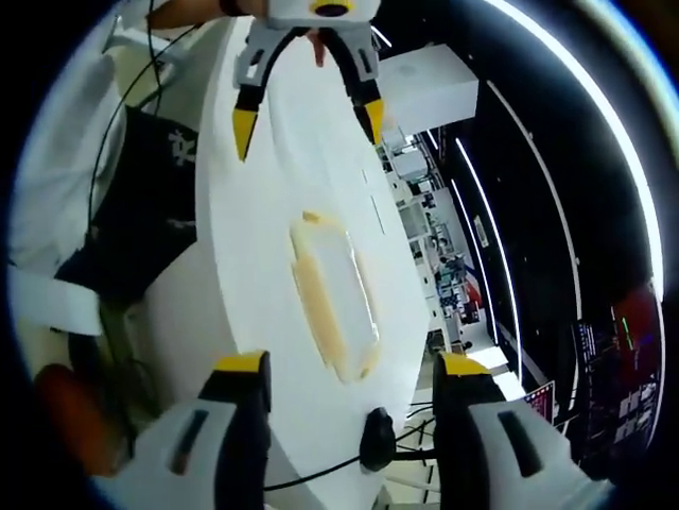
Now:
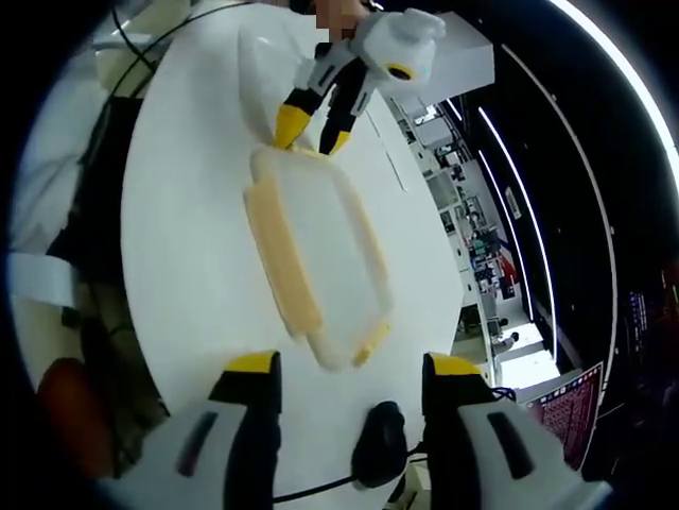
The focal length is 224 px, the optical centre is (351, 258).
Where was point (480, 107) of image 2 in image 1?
[457, 138]
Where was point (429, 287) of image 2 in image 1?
[402, 318]
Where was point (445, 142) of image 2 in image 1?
[420, 174]
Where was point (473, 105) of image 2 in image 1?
[451, 135]
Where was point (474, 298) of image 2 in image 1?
[439, 323]
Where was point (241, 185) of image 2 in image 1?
[289, 254]
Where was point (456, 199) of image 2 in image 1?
[426, 227]
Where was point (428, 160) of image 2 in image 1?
[401, 191]
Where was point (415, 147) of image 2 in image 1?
[391, 177]
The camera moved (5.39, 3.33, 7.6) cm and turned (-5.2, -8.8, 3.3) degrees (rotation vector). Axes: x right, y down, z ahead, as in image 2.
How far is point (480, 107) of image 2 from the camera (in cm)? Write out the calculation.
Match in image 1: (457, 138)
Lens distortion: too large to triangulate
Estimated depth ~ 347.3 cm
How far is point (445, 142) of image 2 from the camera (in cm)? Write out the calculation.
Match in image 1: (420, 174)
Lens distortion: too large to triangulate
Estimated depth ~ 239.6 cm
